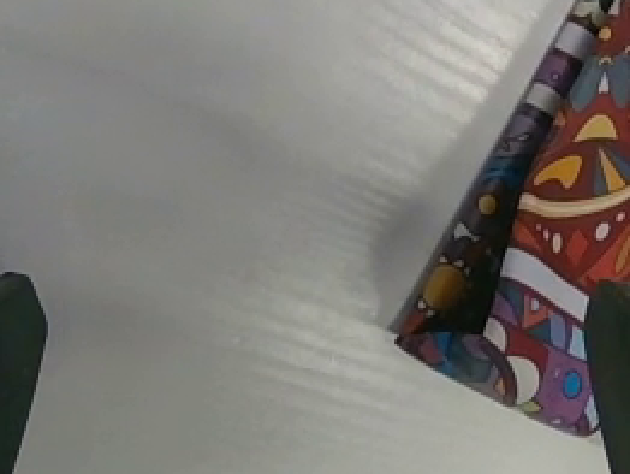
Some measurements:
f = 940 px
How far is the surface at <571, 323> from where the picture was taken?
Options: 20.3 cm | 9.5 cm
20.3 cm
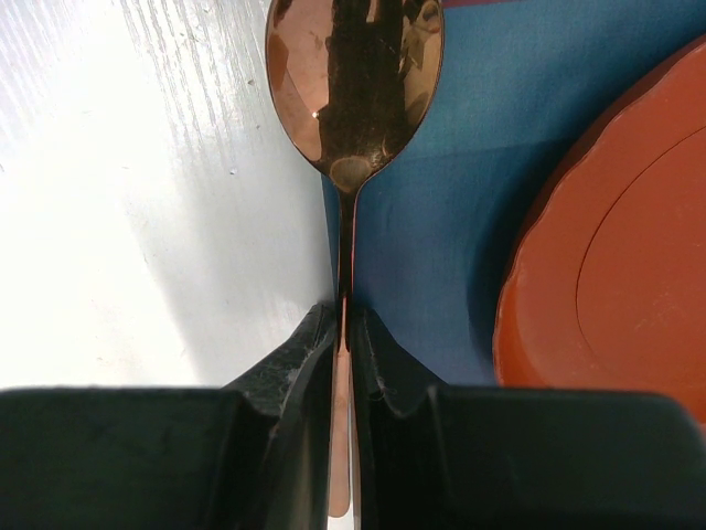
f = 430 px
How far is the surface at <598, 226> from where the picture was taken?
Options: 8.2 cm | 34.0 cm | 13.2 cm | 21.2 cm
13.2 cm
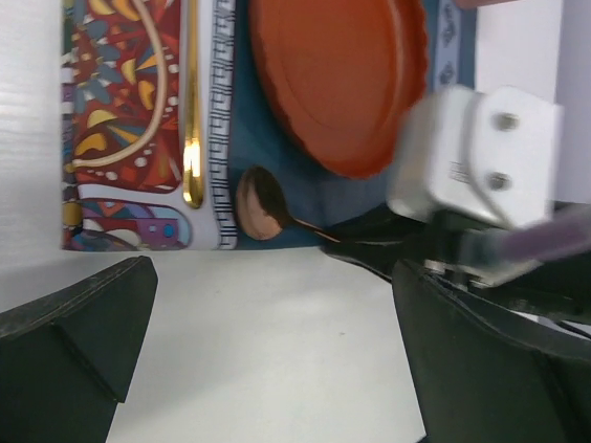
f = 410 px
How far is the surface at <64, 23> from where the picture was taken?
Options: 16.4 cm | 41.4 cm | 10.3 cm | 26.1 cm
16.4 cm
